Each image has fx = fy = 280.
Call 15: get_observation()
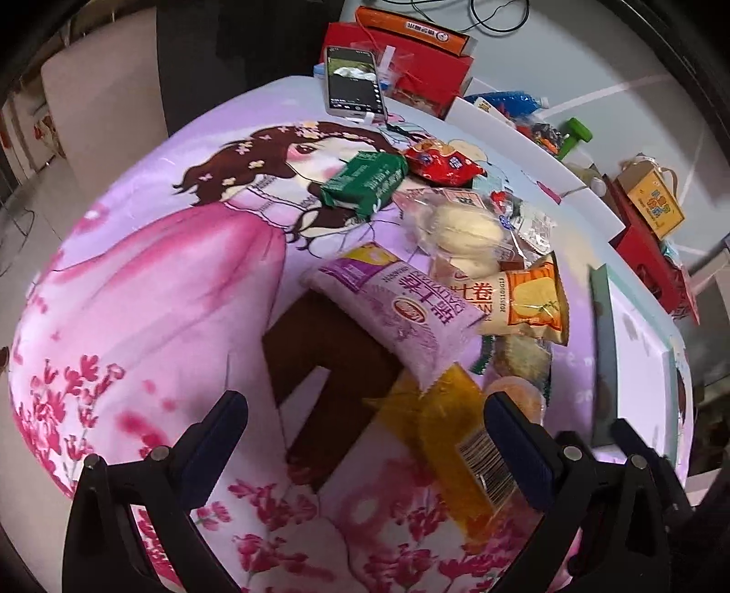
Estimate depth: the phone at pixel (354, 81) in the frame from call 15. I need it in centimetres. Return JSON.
{"value_cm": 28.4}
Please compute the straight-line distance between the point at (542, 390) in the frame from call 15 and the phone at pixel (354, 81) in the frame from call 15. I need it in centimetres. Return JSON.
{"value_cm": 41.7}
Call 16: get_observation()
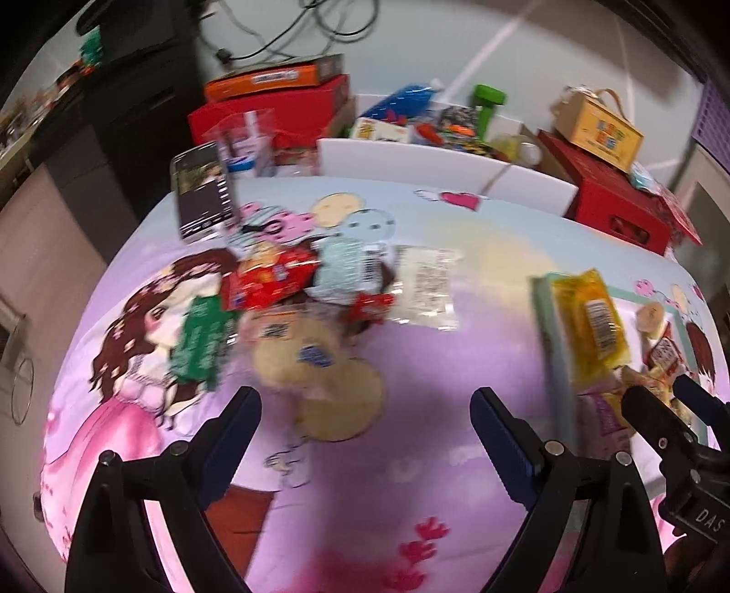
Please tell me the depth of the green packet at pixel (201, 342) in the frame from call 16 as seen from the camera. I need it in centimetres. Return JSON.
{"value_cm": 19.2}
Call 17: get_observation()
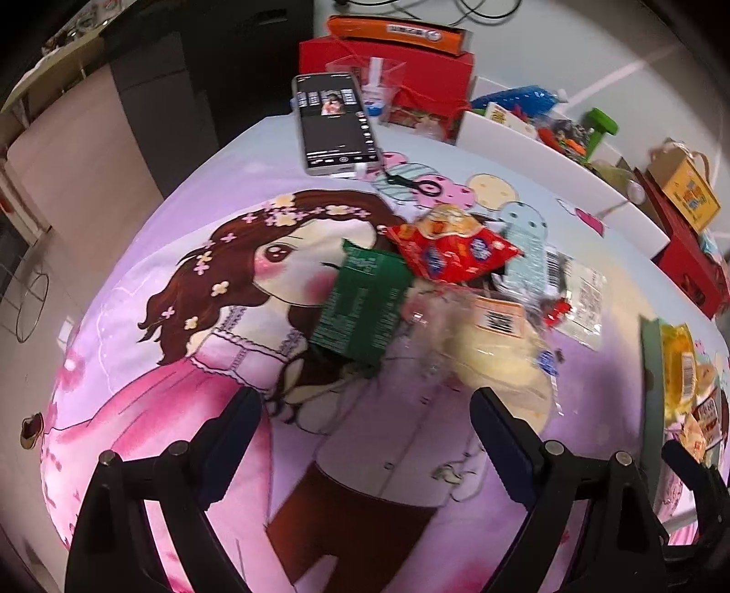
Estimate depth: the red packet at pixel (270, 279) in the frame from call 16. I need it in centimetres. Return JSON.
{"value_cm": 21.3}
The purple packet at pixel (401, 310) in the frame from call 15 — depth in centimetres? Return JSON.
{"value_cm": 13.9}
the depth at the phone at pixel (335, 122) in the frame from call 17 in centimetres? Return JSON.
{"value_cm": 24.5}
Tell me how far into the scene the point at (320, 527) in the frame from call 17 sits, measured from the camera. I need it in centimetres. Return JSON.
{"value_cm": 12.4}
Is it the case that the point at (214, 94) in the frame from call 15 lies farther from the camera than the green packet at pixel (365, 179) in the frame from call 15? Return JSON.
{"value": true}
